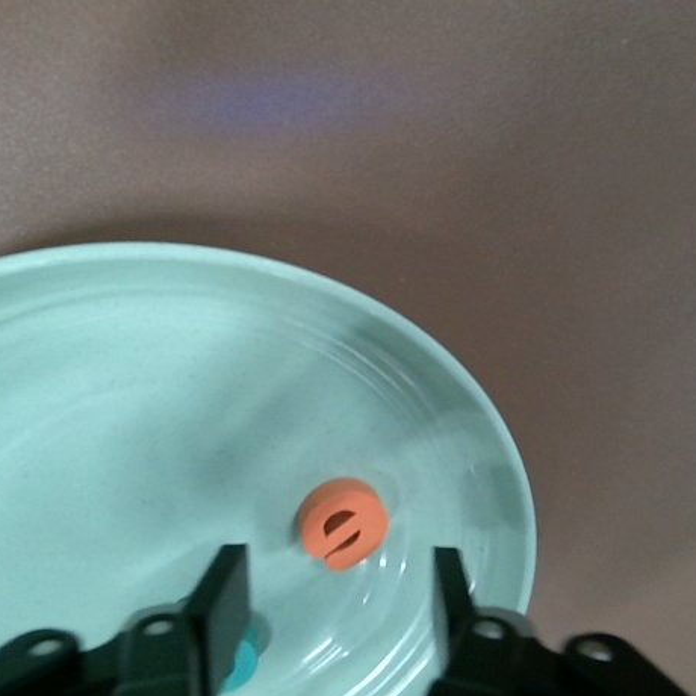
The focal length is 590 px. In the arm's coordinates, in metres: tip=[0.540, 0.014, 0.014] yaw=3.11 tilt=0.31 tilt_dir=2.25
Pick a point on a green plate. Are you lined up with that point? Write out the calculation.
Green plate: pixel (117, 409)
Spot straight below the gripper: (339, 560)
Offset right in the picture ≈ -0.054 m
Offset up in the picture ≈ 0.052 m
Picture right, in the arm's axes = (cos(yaw), sin(yaw)) = (cos(3.11), sin(3.11)) = (-1.000, 0.032)
Picture up, in the arm's axes = (-sin(yaw), cos(yaw)) = (-0.032, -1.000)
Move = offset right · picture right + offset up · picture up = -0.054 · (-1.000, 0.032) + 0.052 · (-0.032, -1.000) = (0.052, -0.054) m
Target = tip + move = (0.540, 0.014) + (0.052, -0.054) = (0.592, -0.040) m
Distance to move = √(0.052² + (-0.054)²) = 0.075 m
Lined up (within 0.02 m)? 0.075 ≥ 0.02, so no
